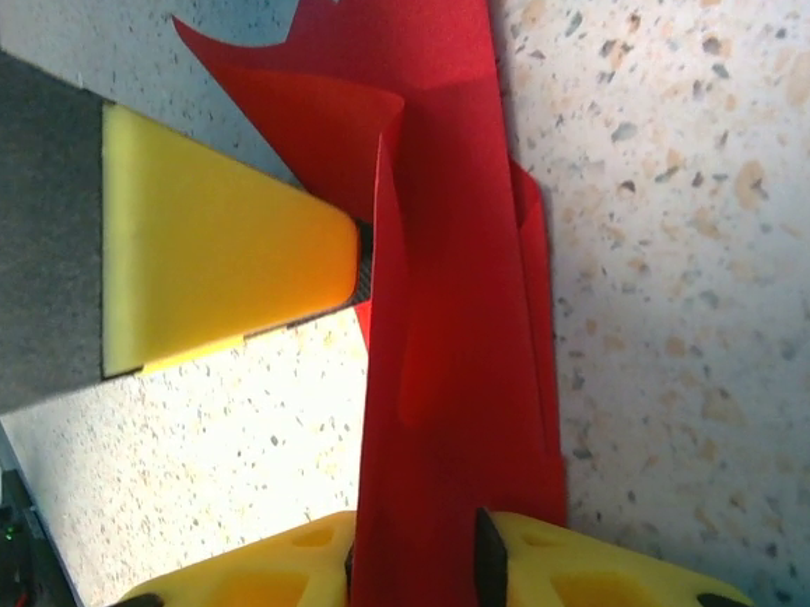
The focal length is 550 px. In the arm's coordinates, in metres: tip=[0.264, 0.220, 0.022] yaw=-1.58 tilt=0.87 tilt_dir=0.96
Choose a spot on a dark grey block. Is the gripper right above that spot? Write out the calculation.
Dark grey block: at (31, 231)
Spot straight below the gripper: (462, 523)
Error right in the image ≈ -0.016 m
Error up in the image ≈ 0.048 m
Image right, in the arm's axes = (cos(yaw), sin(yaw)) = (cos(-1.58), sin(-1.58)) = (-0.009, -1.000)
Image up, in the arm's axes = (-sin(yaw), cos(yaw)) = (1.000, -0.009)
Move = error right × image right + error up × image up = -0.016 × (-0.009, -1.000) + 0.048 × (1.000, -0.009) = (0.048, 0.016) m
New position = tip + move = (0.264, 0.220) + (0.048, 0.016) = (0.312, 0.236) m
Length of the move = √(0.048² + 0.016²) = 0.051 m
Lined up (within 0.02 m)? 0.051 ≥ 0.02, so no
